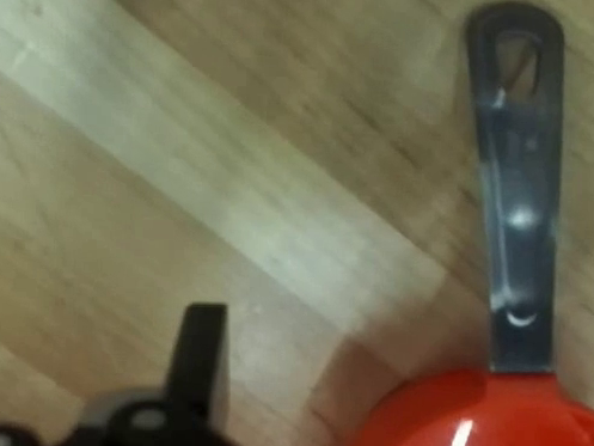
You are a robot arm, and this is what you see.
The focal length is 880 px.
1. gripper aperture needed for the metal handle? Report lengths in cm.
1.5 cm
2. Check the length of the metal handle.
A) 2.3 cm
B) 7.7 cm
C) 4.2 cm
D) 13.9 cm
B)
